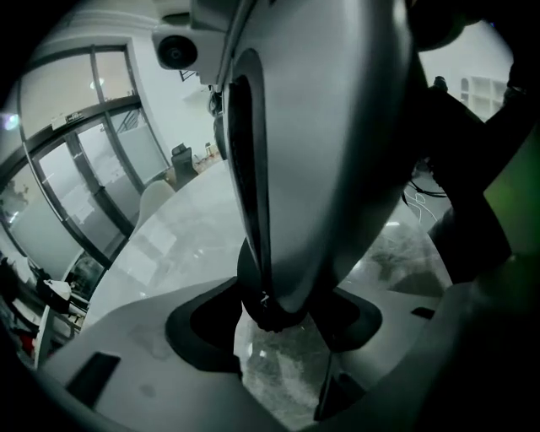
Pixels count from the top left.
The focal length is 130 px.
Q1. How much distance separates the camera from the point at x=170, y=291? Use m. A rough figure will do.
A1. 0.13 m

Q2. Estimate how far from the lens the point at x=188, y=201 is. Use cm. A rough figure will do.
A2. 34 cm

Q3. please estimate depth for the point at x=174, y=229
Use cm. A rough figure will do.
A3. 24 cm

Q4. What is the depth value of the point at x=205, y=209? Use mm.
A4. 273 mm

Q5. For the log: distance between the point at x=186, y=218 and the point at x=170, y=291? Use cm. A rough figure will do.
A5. 18 cm

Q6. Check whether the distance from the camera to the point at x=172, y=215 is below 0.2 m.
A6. no

